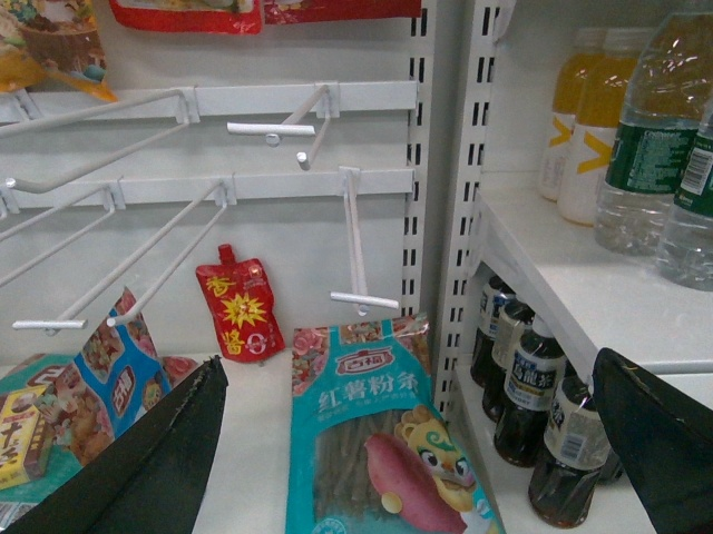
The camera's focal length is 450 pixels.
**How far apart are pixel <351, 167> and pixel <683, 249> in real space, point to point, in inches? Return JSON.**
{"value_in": 13.4}

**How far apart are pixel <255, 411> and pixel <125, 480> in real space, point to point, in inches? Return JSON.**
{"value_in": 21.0}

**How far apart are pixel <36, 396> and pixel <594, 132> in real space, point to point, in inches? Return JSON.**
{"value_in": 26.7}

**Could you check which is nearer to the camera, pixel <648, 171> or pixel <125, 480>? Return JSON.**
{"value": "pixel <125, 480>"}

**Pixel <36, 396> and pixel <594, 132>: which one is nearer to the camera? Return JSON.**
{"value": "pixel <594, 132>"}

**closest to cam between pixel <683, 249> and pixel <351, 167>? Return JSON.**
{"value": "pixel <683, 249>"}

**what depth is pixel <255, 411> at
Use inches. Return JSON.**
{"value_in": 22.4}

